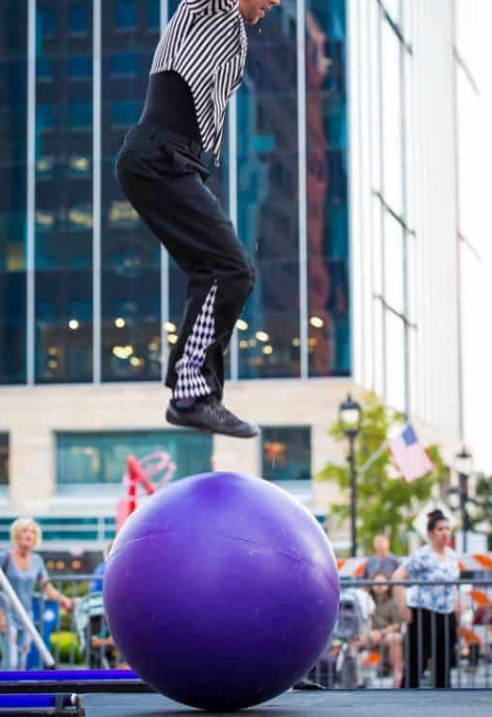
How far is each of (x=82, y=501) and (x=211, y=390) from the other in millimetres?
45341

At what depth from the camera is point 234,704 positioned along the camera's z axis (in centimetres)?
641

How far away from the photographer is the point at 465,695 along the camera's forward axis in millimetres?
7410

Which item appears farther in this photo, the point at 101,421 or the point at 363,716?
the point at 101,421

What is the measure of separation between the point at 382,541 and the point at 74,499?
34609 millimetres

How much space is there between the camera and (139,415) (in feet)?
171

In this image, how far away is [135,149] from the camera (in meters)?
6.98

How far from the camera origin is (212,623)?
19.9 ft

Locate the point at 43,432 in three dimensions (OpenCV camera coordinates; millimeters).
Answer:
(-6832, 2487, 52849)

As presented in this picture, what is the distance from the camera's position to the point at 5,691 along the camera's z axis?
7120 mm

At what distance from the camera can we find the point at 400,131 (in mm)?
61155

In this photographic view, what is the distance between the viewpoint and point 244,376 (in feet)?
167

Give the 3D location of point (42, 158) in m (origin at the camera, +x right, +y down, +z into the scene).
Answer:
(-6.89, -6.78, 52.85)

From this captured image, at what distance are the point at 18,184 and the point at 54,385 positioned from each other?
694cm

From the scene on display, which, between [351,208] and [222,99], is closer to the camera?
[222,99]

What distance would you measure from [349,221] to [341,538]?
10.1m

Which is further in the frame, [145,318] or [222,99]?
[145,318]

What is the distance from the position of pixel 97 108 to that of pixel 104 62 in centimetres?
179

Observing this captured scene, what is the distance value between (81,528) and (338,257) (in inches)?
482

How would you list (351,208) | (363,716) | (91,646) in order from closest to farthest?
(363,716), (91,646), (351,208)

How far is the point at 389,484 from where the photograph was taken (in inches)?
1749

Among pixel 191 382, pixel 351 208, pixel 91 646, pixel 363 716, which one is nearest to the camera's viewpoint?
pixel 363 716

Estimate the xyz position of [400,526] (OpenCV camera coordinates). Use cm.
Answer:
(436, 473, 4439)
